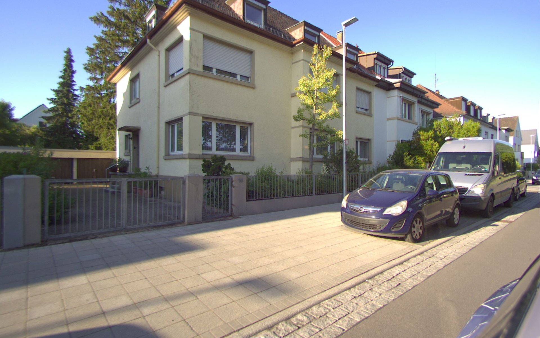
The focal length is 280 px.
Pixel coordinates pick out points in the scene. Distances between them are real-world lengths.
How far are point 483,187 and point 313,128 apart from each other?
19.7 ft

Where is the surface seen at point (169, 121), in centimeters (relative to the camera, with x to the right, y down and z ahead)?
(-413, -183, 1195)

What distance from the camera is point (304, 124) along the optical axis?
13.2 m

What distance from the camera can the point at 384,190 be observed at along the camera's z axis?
624 centimetres

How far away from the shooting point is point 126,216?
756cm

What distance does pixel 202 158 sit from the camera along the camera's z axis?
10552 mm

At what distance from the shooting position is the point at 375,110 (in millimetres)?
18781

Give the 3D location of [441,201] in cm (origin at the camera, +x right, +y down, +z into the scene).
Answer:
(417, 82, 664)

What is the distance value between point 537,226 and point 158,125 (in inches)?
529

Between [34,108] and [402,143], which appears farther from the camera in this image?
[34,108]

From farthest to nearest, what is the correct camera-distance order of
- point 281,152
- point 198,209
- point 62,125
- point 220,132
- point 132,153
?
point 62,125 > point 132,153 > point 281,152 > point 220,132 > point 198,209

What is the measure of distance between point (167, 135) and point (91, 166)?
43.7ft

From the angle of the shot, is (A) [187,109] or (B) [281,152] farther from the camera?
(B) [281,152]

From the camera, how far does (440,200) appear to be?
645cm

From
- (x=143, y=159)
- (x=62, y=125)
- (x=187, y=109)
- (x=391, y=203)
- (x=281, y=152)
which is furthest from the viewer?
(x=62, y=125)

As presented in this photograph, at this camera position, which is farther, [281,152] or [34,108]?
[34,108]

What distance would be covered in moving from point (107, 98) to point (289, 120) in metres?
23.2

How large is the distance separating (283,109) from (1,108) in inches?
1416

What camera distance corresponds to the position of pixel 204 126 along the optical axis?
11188mm

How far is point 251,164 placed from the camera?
39.7ft

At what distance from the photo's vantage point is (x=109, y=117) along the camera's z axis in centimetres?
2964

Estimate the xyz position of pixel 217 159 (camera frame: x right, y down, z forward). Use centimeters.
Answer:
(-155, -18, 893)

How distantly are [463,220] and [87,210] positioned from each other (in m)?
11.2
